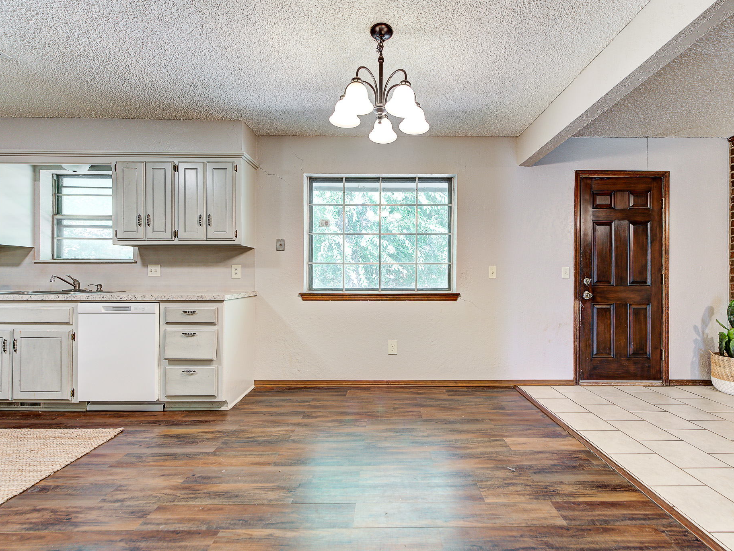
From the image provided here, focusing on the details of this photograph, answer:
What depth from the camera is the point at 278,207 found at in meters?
3.63

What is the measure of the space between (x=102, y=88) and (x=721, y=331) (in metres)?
5.43

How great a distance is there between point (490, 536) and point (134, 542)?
1343mm

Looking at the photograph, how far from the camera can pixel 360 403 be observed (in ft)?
10.2

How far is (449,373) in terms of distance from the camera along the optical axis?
356 cm

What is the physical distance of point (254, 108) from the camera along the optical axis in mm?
3041

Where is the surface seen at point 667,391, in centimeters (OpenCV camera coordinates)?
(260, 100, 330)

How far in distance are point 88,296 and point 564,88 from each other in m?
3.66

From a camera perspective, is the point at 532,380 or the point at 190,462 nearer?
the point at 190,462

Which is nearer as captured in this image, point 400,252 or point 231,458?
point 231,458

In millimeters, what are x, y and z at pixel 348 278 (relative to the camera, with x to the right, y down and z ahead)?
(-168, 29, 3711)

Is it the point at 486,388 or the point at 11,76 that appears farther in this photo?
the point at 486,388

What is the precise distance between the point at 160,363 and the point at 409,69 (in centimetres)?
267

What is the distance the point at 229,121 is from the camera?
3.28 meters

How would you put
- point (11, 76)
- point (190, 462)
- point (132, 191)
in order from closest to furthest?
point (190, 462) < point (11, 76) < point (132, 191)

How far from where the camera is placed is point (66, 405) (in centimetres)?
300

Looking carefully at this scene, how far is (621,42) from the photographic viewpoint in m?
1.97

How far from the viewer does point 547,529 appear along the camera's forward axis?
4.99 feet

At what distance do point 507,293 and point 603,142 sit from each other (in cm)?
164

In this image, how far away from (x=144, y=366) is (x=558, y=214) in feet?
12.0

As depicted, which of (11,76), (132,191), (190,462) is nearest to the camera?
(190,462)

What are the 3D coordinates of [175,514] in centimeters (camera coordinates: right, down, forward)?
(-80, 100, 168)

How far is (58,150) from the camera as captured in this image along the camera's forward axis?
3.29 meters
